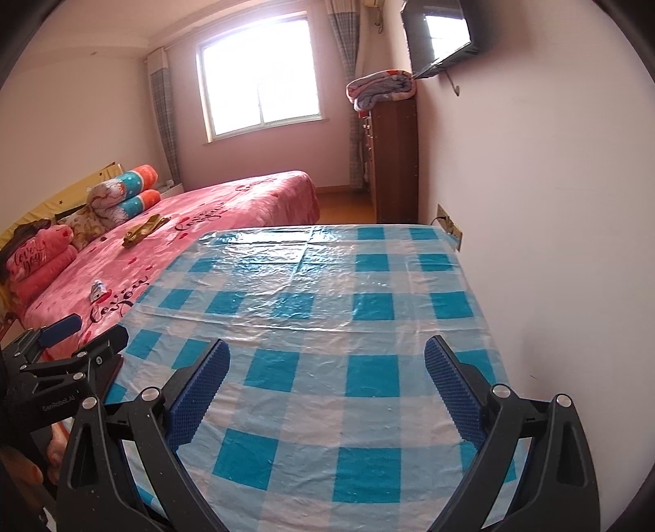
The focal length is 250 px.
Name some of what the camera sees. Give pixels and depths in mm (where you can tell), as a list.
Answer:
- wall socket (448, 227)
- crumpled gold wrapper (145, 229): 1096 mm

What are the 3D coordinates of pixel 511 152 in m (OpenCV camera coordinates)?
(0.481, -0.315, 0.486)

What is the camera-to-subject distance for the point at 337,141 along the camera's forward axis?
2.475 m

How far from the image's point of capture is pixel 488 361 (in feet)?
0.785

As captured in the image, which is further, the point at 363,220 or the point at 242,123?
the point at 242,123

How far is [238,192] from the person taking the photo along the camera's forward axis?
1.452 m

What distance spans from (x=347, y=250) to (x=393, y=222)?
1.411 metres

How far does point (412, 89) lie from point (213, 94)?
2445mm

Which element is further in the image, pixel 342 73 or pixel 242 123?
pixel 242 123

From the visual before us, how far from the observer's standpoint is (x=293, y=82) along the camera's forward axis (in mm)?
2184

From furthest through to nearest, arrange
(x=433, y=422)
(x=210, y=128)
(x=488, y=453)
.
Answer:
(x=210, y=128), (x=433, y=422), (x=488, y=453)

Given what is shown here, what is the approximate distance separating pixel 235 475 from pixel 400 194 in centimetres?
176.6

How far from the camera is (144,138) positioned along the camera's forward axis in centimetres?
219.0

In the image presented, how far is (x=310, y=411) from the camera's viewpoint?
0.223m

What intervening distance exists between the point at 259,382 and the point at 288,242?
1.070 feet

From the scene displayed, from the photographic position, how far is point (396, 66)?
159.0cm

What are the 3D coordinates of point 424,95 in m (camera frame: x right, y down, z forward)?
(0.531, -0.991, 1.092)

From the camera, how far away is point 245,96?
2308mm
